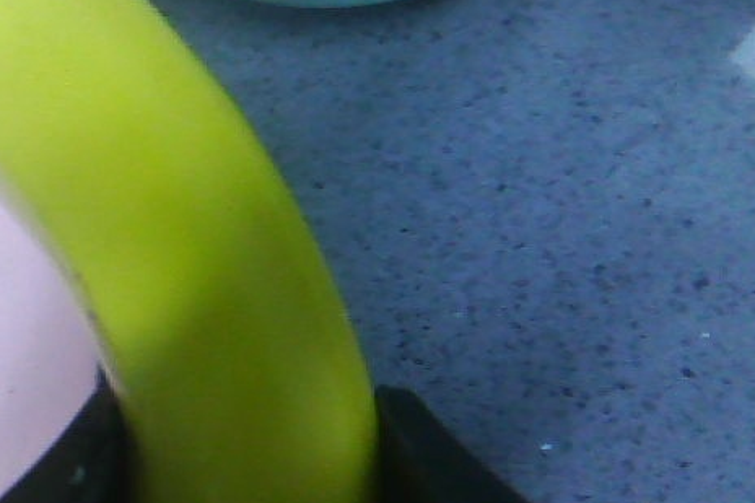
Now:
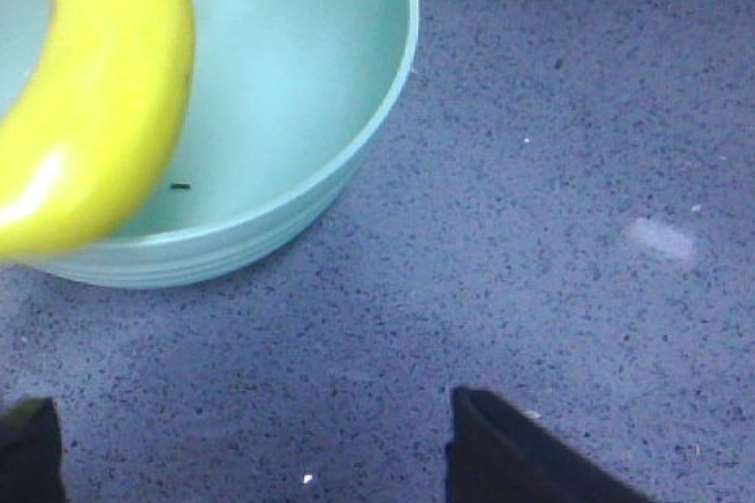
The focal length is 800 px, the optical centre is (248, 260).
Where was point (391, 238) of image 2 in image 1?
out of view
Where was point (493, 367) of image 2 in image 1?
[729, 183]
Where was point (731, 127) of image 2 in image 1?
out of view
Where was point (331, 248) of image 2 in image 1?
out of view
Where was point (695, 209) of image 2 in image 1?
out of view
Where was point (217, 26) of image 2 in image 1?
out of view
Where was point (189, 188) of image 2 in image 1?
out of view
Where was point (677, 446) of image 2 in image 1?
out of view
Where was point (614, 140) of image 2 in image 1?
out of view
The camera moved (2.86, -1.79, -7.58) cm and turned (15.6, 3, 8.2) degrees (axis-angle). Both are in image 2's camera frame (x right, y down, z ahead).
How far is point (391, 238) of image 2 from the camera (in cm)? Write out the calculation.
Match in image 1: out of view, so can't triangulate
Estimated depth: about 33.8 cm
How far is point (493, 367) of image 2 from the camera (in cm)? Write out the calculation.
Match in image 1: (729, 183)
Lens distortion: small
Corrected for the turn = (729, 183) rotated by (-15.6, -3, -8.2) degrees = (674, 337)
Shift in x = 674 - 493 = 181 px
Pixels from centre = 674 - 248 = 426 px
Depth = (focal length * move right - pixels from centre * move ahead) / shift = (800 * 2.86 - 426 * (-7.58)) / 181 = (2288 - (-3229.08)) / 181 = 5517.08 / 181 = 30.5 cm
